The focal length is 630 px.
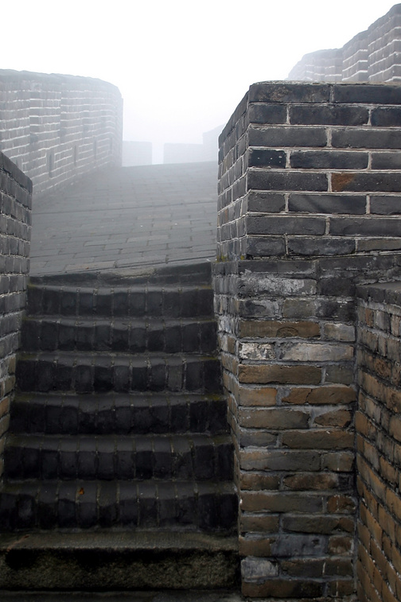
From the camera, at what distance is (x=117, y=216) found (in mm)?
6847

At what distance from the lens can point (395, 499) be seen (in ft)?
7.69

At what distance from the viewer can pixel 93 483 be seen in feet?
10.4

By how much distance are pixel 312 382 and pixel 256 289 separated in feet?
1.57

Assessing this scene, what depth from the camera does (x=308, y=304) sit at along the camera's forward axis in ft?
9.15

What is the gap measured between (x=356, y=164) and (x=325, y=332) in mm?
752

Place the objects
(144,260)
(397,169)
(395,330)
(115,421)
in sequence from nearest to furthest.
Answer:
(395,330), (397,169), (115,421), (144,260)

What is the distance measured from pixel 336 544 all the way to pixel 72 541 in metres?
1.20

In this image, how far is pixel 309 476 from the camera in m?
2.84

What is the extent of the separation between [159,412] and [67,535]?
747 millimetres

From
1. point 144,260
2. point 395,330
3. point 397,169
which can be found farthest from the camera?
point 144,260

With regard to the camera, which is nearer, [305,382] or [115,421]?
[305,382]

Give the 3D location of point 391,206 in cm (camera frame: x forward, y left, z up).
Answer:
(276, -84, 42)

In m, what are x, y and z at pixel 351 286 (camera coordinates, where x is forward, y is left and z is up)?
(2.78, -0.66, 0.06)

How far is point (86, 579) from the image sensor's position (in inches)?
115

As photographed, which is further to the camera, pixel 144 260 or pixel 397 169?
pixel 144 260

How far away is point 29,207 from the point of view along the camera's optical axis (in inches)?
149

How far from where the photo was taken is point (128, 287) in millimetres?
4004

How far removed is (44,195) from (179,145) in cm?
2487

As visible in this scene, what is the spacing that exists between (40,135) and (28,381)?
6207 mm

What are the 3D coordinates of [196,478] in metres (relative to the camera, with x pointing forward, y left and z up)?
(3.20, 0.02, -0.88)

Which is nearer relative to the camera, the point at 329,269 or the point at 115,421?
the point at 329,269

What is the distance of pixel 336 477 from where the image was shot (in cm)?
285
